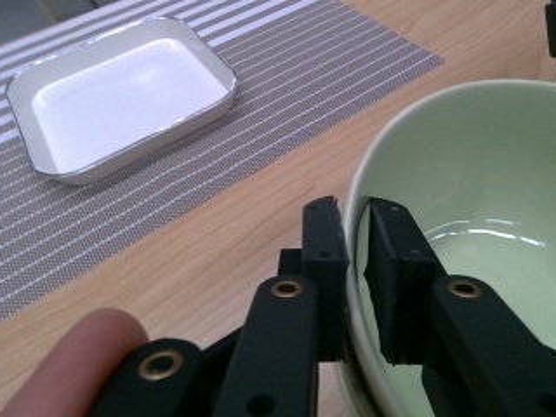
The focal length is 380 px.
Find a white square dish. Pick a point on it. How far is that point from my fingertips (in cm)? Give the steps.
Where the fingertips would meet: at (354, 230), depth ≈ 11.2 cm
White square dish: at (129, 91), depth ≈ 30.2 cm
Forward = object depth - fingertip depth = 30.2 - 11.2 = 19.0 cm
Right of the fingertips ≈ -16.3 cm
Down from the fingertips ≈ -10.1 cm
Total distance = √(forward² + right² + down²) = √(19.0² + (-16.3)² + (-10.1)²) = 27.0 cm
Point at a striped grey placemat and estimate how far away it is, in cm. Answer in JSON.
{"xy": [318, 61], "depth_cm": 32.0}
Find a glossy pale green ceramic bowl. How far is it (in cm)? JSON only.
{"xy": [532, 171], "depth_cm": 17.2}
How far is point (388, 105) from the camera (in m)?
0.286
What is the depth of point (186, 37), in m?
0.327
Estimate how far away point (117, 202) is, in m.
0.241
